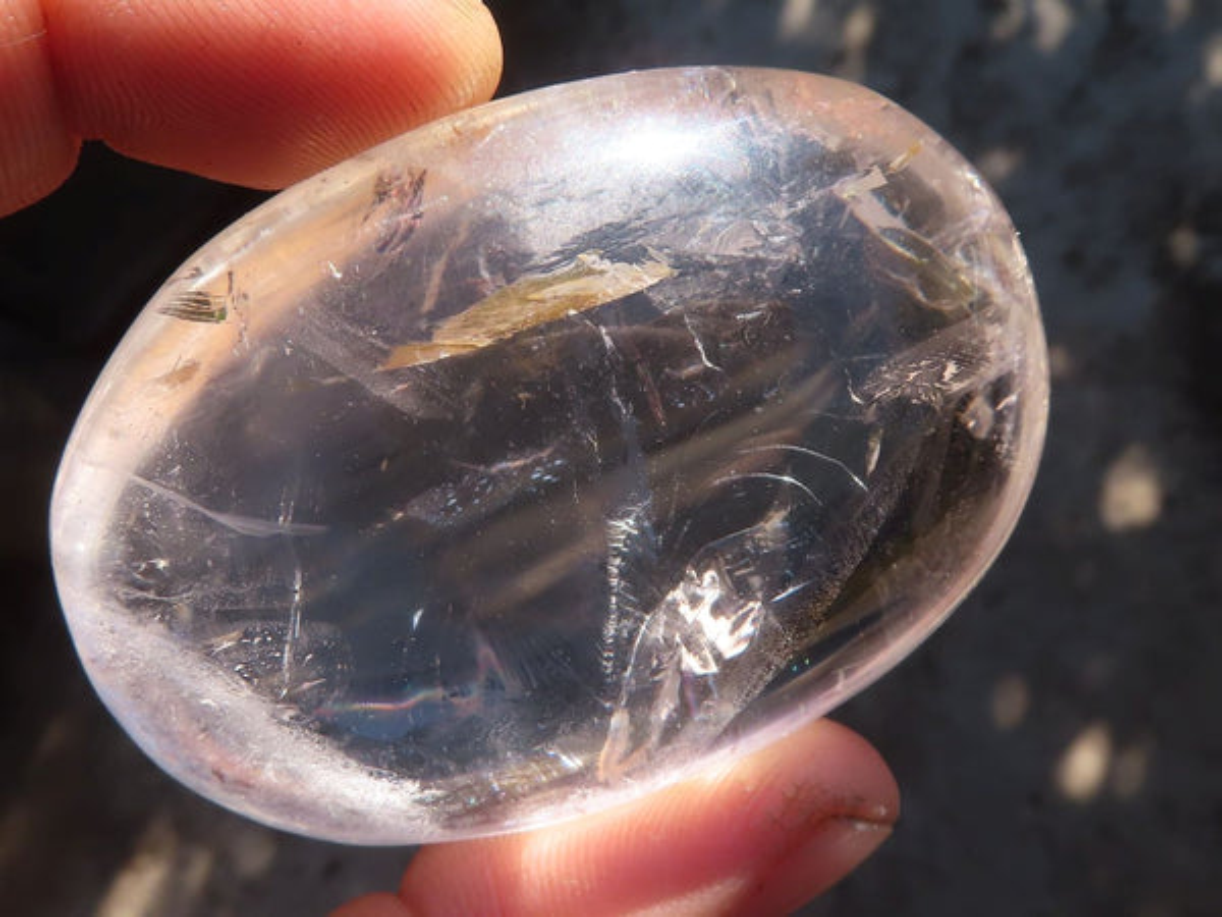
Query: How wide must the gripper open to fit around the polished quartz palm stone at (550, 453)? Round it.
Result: 0.04 m.
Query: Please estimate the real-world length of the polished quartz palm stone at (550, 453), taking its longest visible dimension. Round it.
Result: 0.06 m.
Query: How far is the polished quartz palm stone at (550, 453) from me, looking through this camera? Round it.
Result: 0.11 m.
